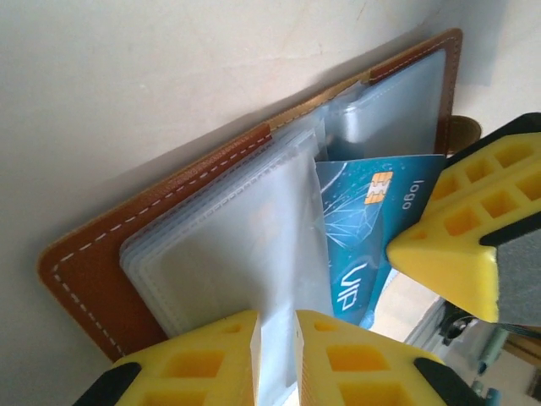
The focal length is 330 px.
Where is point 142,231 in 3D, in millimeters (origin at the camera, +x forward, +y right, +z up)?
(71, -27, -6)

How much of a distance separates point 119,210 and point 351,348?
5.6 cm

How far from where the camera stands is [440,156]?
0.110 meters

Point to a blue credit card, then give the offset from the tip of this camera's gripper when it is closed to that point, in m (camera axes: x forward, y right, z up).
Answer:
(368,229), offset (0.020, 0.032, 0.026)

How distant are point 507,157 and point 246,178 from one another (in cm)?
9.9

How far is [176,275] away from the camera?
74 mm

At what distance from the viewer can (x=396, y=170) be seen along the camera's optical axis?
0.104m

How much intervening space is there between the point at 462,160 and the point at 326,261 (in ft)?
0.227

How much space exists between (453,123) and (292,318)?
0.397 feet

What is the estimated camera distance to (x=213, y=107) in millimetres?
76

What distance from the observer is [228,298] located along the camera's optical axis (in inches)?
3.39

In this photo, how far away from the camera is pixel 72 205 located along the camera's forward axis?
0.062m

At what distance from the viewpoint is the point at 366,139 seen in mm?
107

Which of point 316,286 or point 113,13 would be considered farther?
point 316,286

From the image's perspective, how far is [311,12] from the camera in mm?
86

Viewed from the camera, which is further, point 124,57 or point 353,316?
point 353,316

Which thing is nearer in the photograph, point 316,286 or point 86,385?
point 86,385

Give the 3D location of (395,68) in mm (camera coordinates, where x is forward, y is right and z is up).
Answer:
(114, 43, 47)
